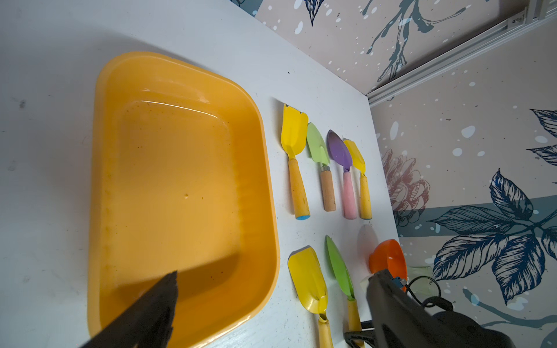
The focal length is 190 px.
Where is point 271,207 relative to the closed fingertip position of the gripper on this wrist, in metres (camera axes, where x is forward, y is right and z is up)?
(0.132, -0.004, 0.010)

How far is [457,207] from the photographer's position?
599 mm

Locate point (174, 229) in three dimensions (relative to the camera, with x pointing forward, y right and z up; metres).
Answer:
(0.215, -0.111, -0.061)

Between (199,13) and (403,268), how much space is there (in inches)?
25.77

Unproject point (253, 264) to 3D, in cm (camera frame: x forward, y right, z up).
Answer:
(24.0, -2.7, -10.8)

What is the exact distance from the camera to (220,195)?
25.9 centimetres

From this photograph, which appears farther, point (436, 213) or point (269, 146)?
point (436, 213)

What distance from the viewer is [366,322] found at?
1.175ft

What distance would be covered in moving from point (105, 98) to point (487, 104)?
0.853m

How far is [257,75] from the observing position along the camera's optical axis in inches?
14.56

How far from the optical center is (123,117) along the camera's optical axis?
203 mm

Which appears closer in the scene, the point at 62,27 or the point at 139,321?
the point at 139,321

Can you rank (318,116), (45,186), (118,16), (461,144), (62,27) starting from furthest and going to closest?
1. (461,144)
2. (318,116)
3. (118,16)
4. (62,27)
5. (45,186)

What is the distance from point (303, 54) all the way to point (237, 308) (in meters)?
0.523

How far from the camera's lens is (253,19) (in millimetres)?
403

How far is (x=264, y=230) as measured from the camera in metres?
0.234

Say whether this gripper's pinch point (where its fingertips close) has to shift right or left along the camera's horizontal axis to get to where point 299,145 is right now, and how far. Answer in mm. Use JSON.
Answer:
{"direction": "right", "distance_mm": 47}

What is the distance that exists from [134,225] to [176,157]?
79 mm

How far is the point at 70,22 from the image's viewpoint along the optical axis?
200 millimetres

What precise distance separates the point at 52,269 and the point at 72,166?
0.263 feet

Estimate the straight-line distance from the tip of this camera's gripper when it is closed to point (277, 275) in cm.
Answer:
13.2

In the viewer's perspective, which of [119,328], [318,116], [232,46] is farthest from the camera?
[318,116]

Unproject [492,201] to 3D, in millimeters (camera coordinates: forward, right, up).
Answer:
(544, 609, -82)

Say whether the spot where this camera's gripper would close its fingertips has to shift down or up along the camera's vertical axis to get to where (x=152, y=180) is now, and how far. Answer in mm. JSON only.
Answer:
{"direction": "up", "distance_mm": 40}

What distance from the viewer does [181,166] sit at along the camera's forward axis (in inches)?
9.17

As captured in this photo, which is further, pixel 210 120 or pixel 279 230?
pixel 279 230

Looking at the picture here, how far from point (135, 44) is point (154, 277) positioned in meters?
0.252
